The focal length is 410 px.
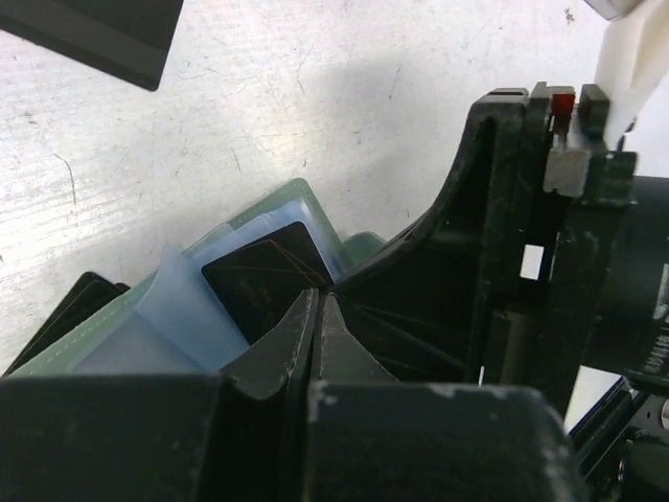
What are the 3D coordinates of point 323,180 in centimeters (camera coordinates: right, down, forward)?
(-0.5, -3.9, 21.6)

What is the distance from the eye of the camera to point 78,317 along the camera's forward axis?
0.160 meters

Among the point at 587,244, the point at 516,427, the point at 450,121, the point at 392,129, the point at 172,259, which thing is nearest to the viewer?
the point at 516,427

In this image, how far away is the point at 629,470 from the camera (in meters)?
0.343

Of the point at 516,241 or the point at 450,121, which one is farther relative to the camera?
the point at 450,121

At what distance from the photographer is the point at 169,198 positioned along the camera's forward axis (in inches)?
6.99

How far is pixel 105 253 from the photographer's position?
165 millimetres

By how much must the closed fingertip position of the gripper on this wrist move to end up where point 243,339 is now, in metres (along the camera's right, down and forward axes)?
(-0.035, 0.021, 0.037)

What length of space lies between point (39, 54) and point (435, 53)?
0.687 feet

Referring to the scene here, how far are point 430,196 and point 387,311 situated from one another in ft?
0.422

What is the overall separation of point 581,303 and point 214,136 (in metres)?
0.160

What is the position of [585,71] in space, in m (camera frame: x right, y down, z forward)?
(0.214, -0.155, 0.343)

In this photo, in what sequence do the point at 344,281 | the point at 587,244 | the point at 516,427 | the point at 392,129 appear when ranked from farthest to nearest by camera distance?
the point at 392,129 > the point at 344,281 > the point at 587,244 > the point at 516,427

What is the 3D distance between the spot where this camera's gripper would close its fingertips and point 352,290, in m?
0.013

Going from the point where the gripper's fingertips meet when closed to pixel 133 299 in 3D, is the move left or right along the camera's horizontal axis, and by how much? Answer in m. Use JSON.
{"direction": "left", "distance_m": 0.075}

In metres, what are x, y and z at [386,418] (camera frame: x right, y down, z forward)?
(0.004, 0.013, 0.032)

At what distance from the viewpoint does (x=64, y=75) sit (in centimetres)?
15.8

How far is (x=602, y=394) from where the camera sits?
1.178 feet

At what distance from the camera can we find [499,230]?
3.93 inches

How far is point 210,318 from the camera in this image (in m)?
0.177

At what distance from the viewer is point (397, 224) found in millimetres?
241

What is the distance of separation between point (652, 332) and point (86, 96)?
0.203m

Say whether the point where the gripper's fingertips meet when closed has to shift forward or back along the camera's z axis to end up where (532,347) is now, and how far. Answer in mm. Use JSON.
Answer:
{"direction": "back", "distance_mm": 46}

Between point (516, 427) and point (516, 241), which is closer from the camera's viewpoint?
point (516, 427)

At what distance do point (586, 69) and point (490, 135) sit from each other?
0.331 m

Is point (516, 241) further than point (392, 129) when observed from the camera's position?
No

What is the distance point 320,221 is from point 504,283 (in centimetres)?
12.2
